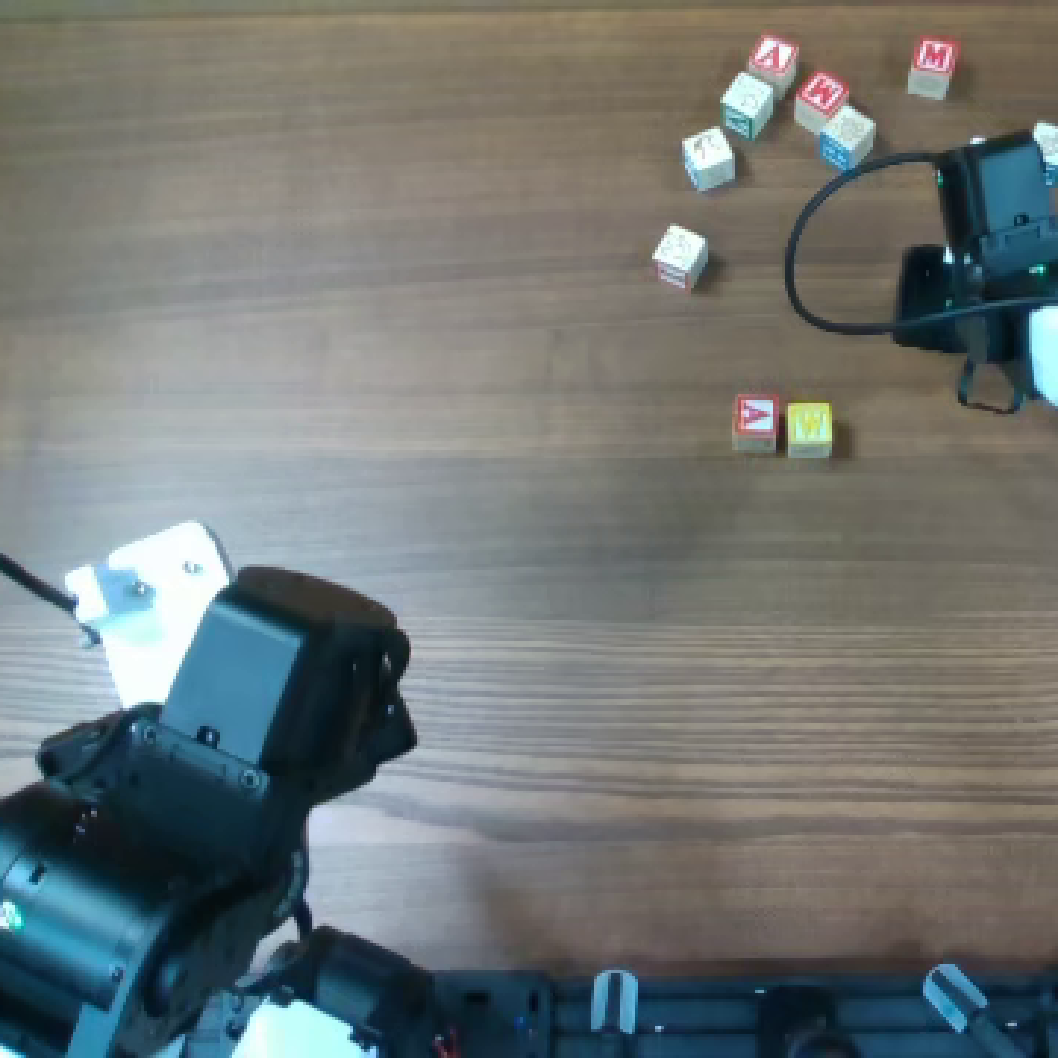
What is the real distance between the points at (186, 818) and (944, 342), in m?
0.586
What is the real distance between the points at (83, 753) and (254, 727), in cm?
15.0
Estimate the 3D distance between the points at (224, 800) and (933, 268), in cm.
58.4
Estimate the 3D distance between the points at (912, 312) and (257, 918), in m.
0.585
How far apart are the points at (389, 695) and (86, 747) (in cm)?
12.2
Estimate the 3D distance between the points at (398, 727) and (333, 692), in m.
0.143
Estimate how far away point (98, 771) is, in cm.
54.2
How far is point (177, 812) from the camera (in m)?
0.440
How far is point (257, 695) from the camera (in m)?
0.435
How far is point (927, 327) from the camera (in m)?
0.878
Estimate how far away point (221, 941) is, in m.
0.409
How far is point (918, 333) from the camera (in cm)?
87.8
